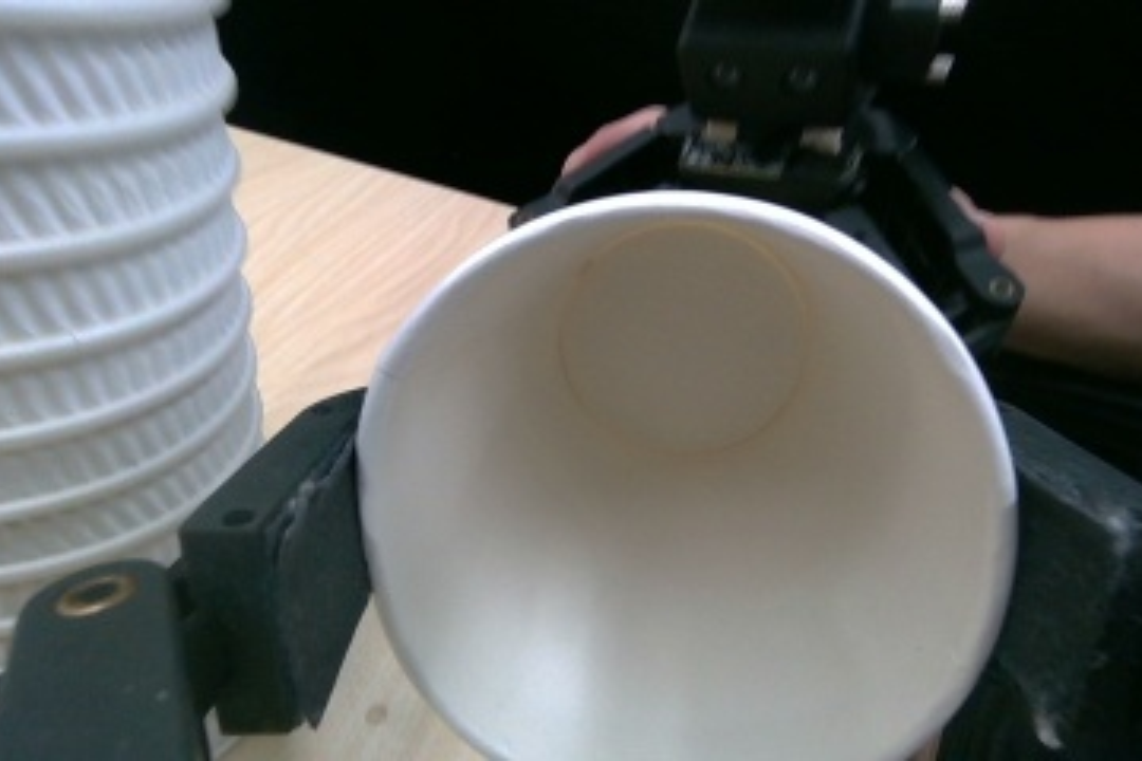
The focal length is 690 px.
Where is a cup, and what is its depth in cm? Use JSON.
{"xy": [689, 524], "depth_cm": 11.9}
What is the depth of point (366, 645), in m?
0.22
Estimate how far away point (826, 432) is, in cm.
10.6
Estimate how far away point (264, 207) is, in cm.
45.6
